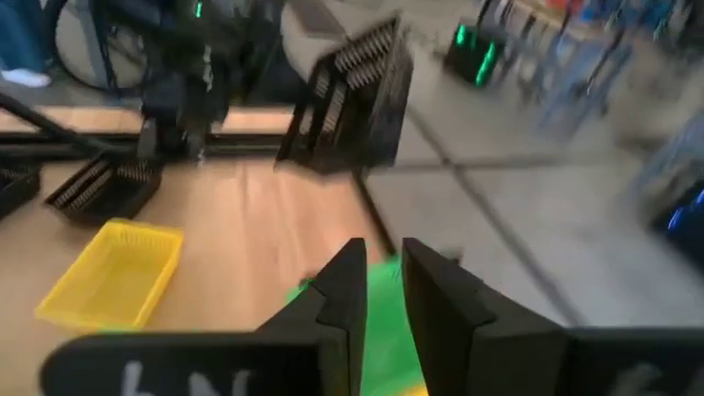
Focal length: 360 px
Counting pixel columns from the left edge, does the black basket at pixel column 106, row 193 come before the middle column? yes
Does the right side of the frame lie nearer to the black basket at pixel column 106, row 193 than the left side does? no
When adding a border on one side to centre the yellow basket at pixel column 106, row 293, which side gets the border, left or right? left
